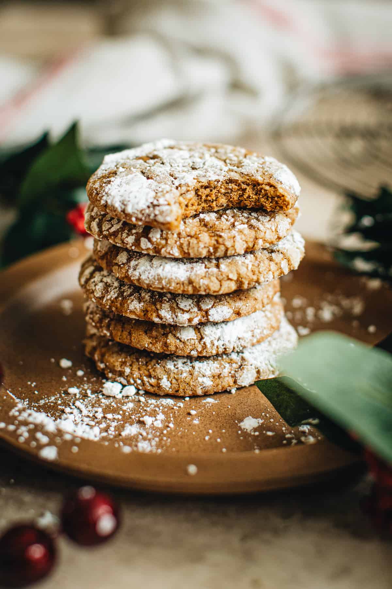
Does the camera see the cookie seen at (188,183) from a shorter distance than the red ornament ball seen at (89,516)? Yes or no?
no
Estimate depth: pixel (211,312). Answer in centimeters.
It's about 29.4 centimeters away.
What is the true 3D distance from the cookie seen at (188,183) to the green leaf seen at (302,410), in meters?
Just about 0.087 meters.
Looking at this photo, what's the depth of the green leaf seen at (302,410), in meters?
It's 0.270 meters away.
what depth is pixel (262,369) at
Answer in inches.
12.4 inches, roughly.
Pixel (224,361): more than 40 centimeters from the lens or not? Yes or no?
no
